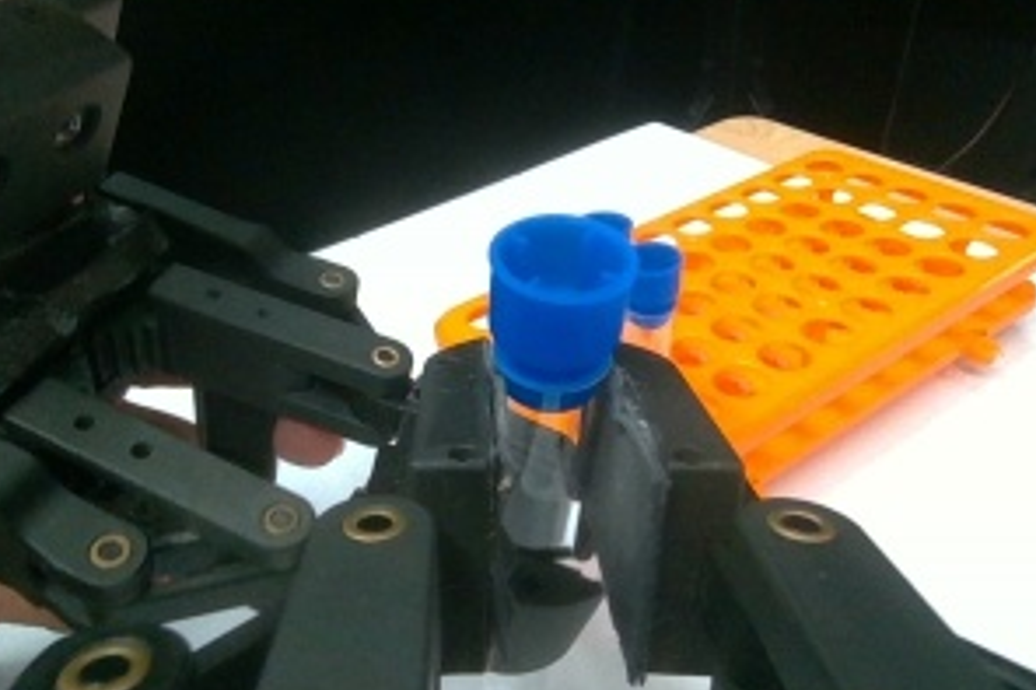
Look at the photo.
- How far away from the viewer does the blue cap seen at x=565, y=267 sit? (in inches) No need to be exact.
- 3 inches
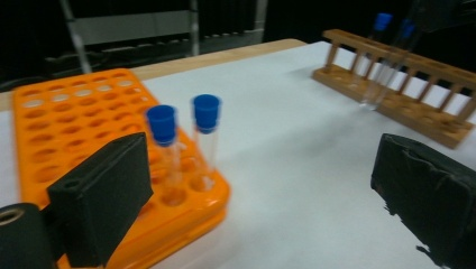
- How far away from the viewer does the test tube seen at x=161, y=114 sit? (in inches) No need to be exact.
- 5 inches
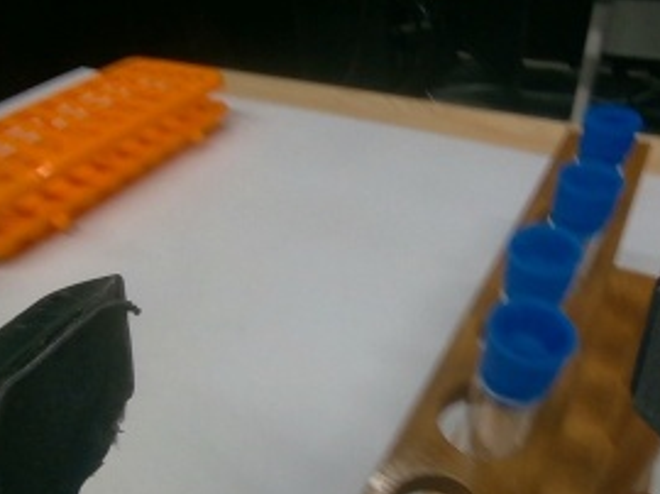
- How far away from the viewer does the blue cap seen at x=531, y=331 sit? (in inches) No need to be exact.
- 4 inches
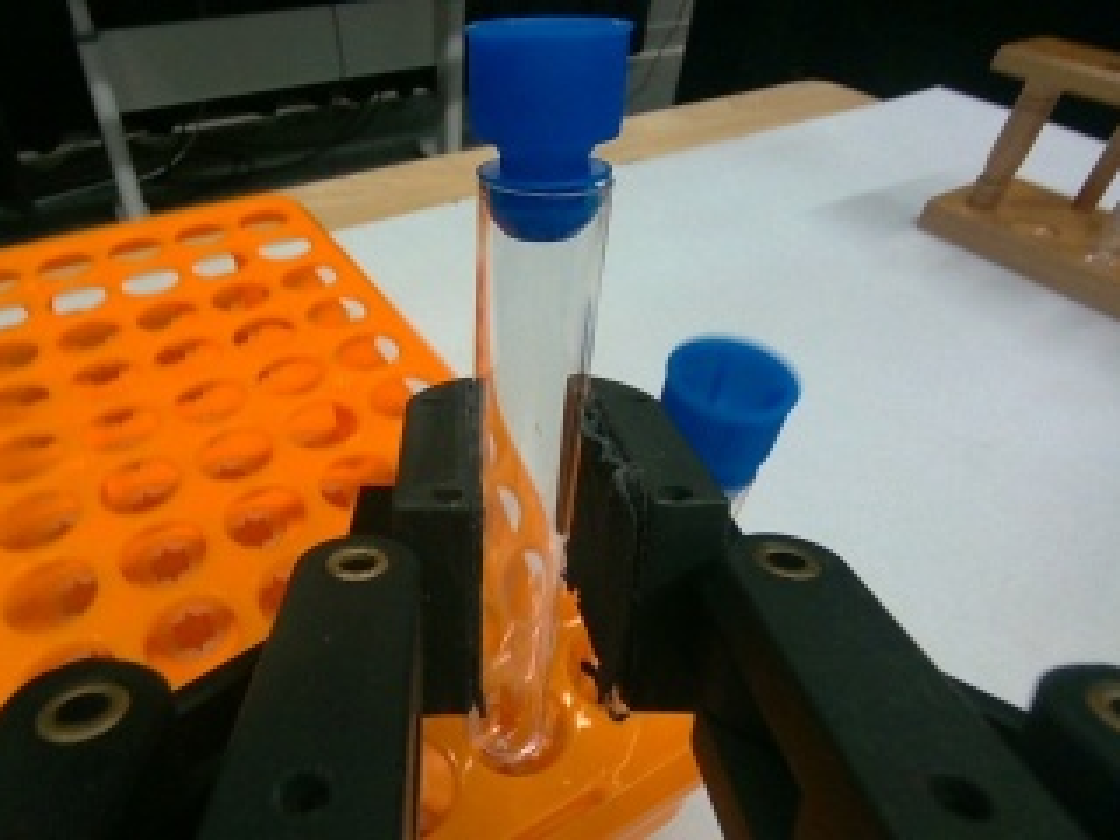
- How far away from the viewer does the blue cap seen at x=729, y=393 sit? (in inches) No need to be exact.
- 4 inches
